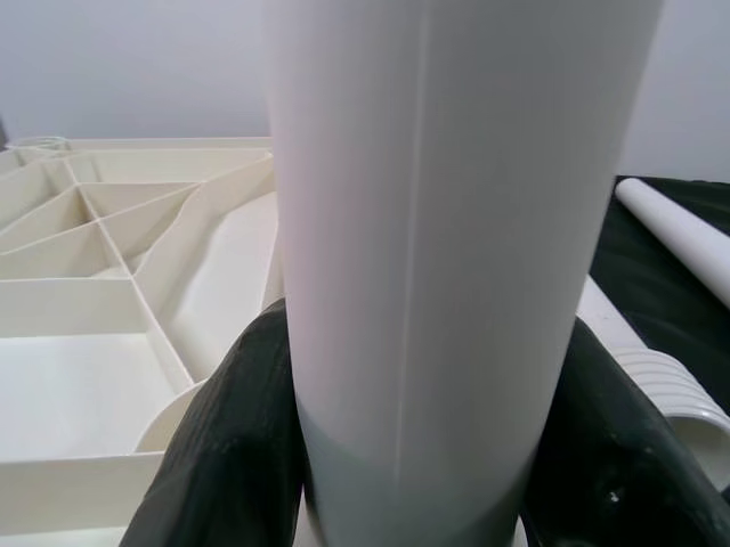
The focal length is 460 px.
Prompt: Looking at this photo, what's the depth of the spot at pixel column 257, row 360?
[A] 6cm
[B] 13cm
[C] 56cm
[D] 27cm
Response: [A]

Prompt: need distance the spot at pixel column 580, row 356 to the spot at pixel column 293, row 491
[A] 6cm
[B] 3cm
[C] 4cm
Response: [C]

Prompt: Tell me if the spot at pixel column 580, row 356 is farther away than the spot at pixel column 640, row 219.
[A] Yes
[B] No
Response: [B]

Prompt: quick check: the spot at pixel column 293, row 491 or the spot at pixel column 188, row 277 closer to cam?
[A] the spot at pixel column 293, row 491
[B] the spot at pixel column 188, row 277
Response: [A]

Prompt: Estimate how far the spot at pixel column 176, row 459 lies from the spot at pixel column 640, row 219 in the physical scene.
[A] 89cm
[B] 50cm
Response: [B]

